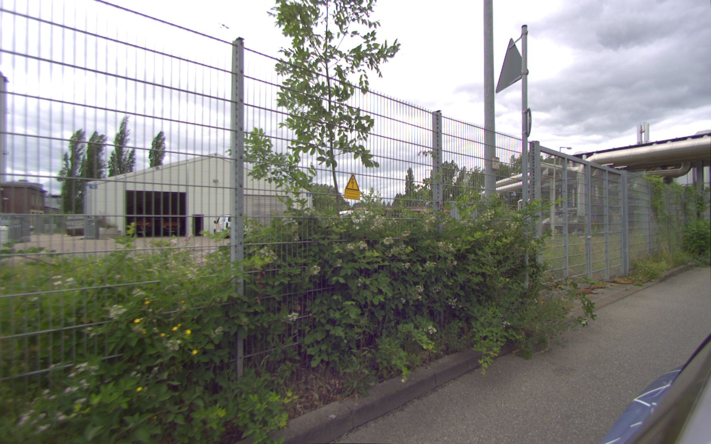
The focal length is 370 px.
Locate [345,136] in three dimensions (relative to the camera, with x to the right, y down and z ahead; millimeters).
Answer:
(-53, -745, 3507)

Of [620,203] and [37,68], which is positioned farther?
[620,203]

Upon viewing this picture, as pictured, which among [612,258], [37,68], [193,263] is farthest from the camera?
[612,258]

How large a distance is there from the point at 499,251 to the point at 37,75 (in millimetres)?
4881

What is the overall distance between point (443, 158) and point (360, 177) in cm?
137

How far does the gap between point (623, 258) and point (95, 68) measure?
11.1 meters

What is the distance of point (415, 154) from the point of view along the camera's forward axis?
3.88 m

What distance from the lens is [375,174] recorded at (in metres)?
3.59

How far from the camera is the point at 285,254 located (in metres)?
3.11

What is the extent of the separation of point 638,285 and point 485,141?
6243 mm

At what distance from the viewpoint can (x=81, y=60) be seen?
2.01 metres

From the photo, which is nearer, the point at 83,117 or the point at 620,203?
the point at 83,117

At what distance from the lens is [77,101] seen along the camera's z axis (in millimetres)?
2028

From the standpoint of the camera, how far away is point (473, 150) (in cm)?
484

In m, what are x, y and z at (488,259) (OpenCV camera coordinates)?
(1.74, 0.51, 4.66)

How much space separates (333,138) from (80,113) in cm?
200

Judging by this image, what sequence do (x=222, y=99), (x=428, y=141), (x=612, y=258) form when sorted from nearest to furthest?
(x=222, y=99) < (x=428, y=141) < (x=612, y=258)

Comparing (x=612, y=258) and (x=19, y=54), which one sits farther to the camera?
(x=612, y=258)

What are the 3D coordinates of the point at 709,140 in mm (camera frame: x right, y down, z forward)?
(18358, -3814, 18796)

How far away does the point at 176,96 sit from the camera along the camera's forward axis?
7.72ft

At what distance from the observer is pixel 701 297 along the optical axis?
23.4 ft

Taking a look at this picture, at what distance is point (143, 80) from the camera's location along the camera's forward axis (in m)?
2.28

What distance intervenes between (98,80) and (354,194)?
6.79 ft
